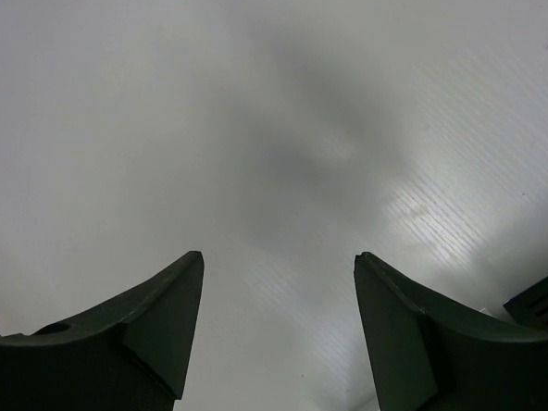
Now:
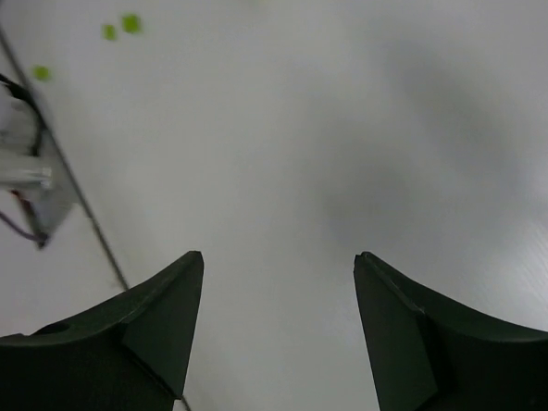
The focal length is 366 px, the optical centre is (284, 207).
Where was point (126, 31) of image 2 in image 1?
out of view
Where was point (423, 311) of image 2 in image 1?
on the gripper
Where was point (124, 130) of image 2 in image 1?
out of view
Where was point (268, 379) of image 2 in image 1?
hidden
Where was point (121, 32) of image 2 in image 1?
out of view
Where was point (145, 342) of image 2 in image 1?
on the gripper
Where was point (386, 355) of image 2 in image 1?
on the gripper
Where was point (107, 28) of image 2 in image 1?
out of view
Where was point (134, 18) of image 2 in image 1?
out of view
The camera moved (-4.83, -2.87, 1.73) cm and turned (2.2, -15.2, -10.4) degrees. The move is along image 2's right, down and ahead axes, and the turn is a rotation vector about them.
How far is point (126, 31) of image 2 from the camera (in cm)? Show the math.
Match in image 1: out of view, so can't triangulate
Depth by eye ≈ 42.4 cm
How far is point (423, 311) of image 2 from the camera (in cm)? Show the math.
Match in image 1: it moves with the camera, so can't triangulate
Depth by eye ≈ 8.6 cm
